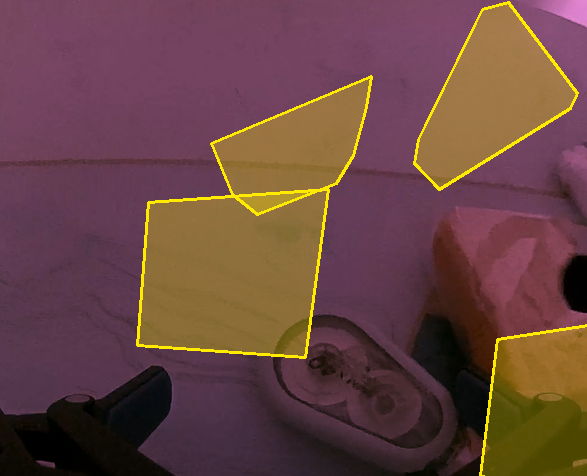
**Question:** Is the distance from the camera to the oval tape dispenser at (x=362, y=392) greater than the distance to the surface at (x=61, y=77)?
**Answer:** No.

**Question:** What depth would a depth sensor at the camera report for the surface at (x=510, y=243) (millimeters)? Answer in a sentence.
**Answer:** I'd estimate 184 mm.

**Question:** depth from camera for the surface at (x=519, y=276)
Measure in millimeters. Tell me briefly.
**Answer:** 170 mm or so.

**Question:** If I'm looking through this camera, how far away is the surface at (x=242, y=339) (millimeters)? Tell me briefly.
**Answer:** Estimated at 184 mm.

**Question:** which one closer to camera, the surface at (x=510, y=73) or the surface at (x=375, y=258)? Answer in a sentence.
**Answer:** The surface at (x=375, y=258) is closer.

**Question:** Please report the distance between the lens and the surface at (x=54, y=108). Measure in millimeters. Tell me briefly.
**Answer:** Close to 256 mm.

